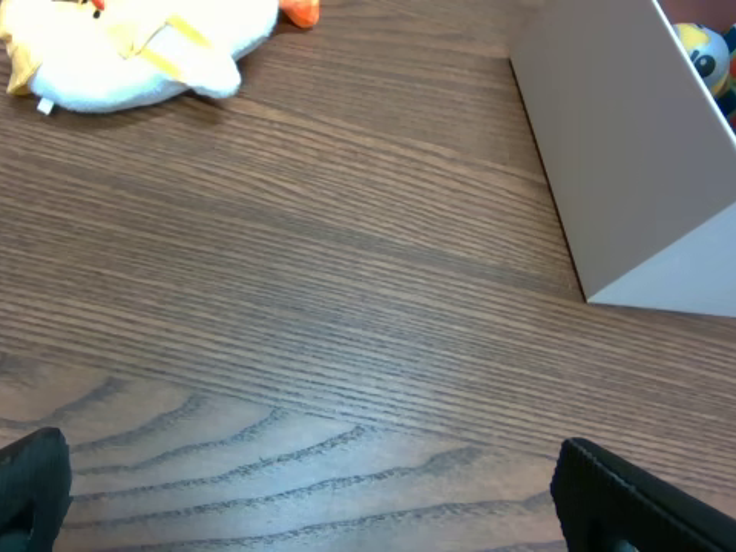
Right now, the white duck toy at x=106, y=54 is 0.20 meters from the gripper tips.
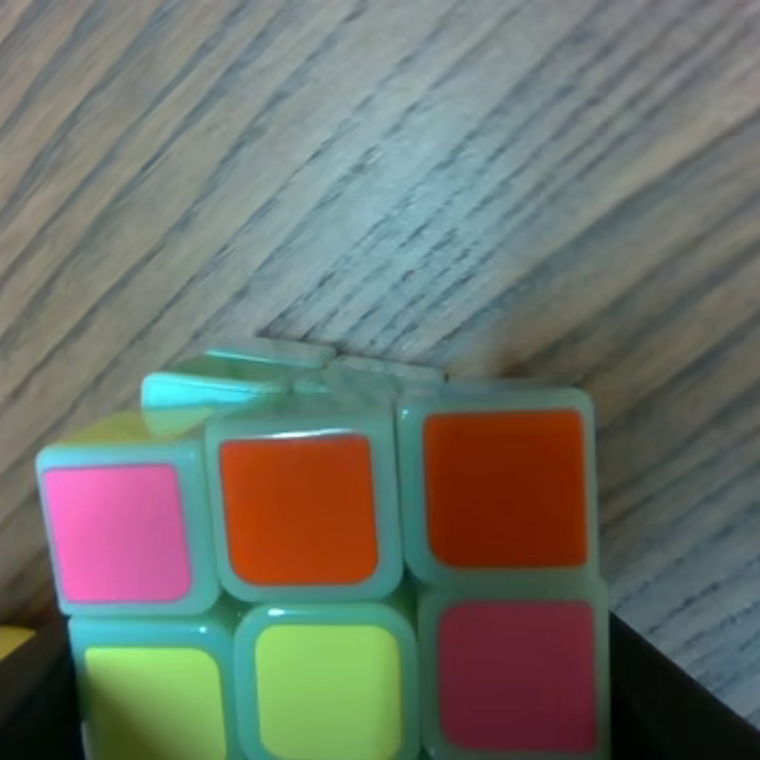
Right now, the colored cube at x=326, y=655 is 0.03 meters from the gripper tips.
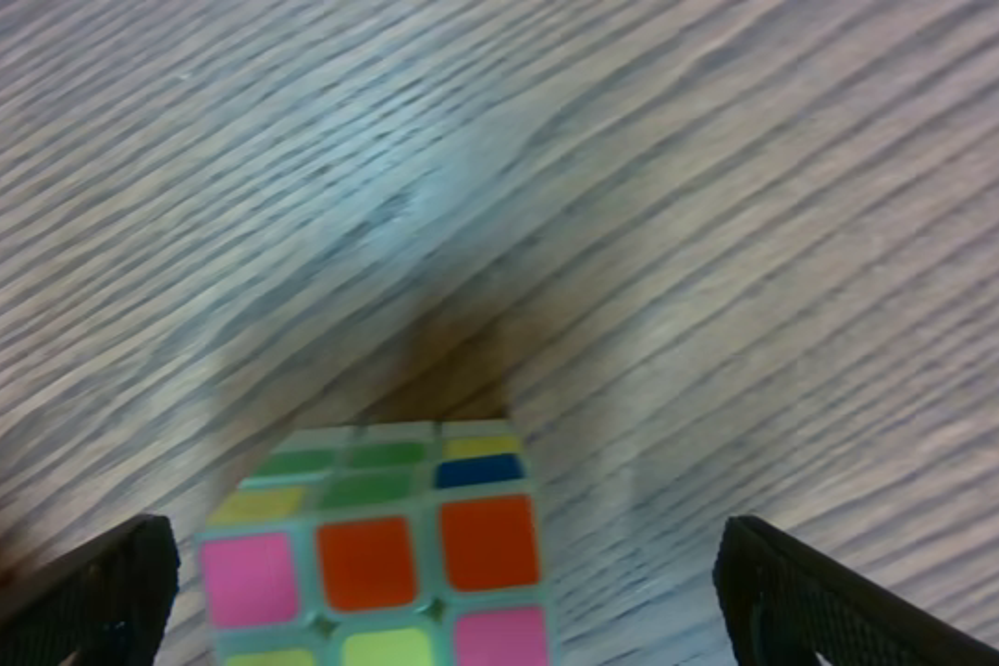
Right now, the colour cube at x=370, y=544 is 0.01 meters from the gripper tips.
